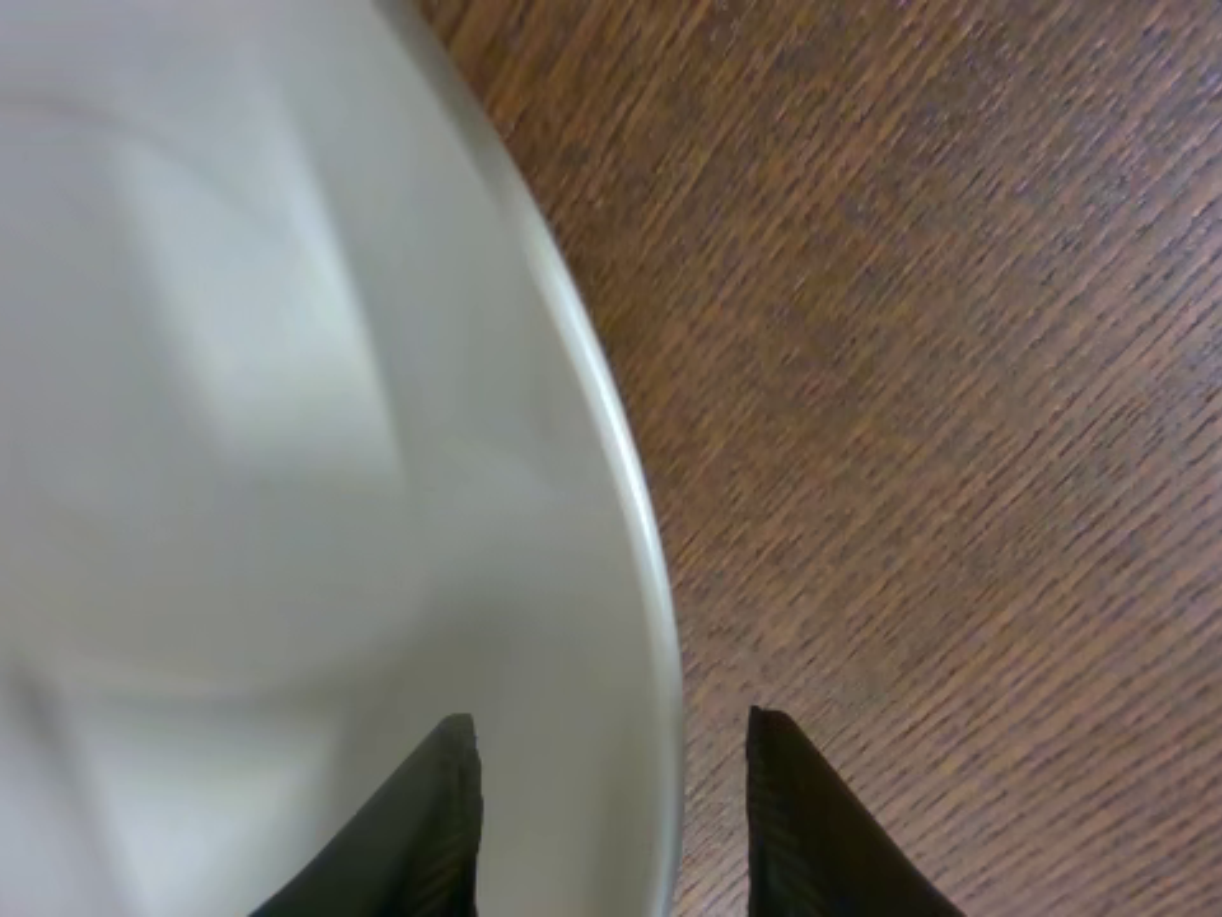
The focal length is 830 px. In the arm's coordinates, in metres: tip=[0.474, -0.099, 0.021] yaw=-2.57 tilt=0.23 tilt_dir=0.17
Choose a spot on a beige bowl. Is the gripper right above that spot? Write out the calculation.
Beige bowl: at (169, 436)
Going straight down, the gripper lands at: (630, 642)
Gap right in the image ~ -0.069 m
Gap up in the image ~ 0.025 m
Image right, in the arm's axes = (cos(yaw), sin(yaw)) = (cos(-2.57), sin(-2.57)) = (-0.841, -0.541)
Image up, in the arm's axes = (-sin(yaw), cos(yaw)) = (0.541, -0.841)
Move = gap right * image right + gap up * image up = -0.069 * (-0.841, -0.541) + 0.025 * (0.541, -0.841) = (0.072, 0.016) m
Target = tip + move = (0.474, -0.099) + (0.072, 0.016) = (0.546, -0.083) m
Length of the move = sqrt(0.072**2 + 0.016**2) = 0.074 m
Lined up (within 0.02 m)? 0.074 >= 0.02, so no
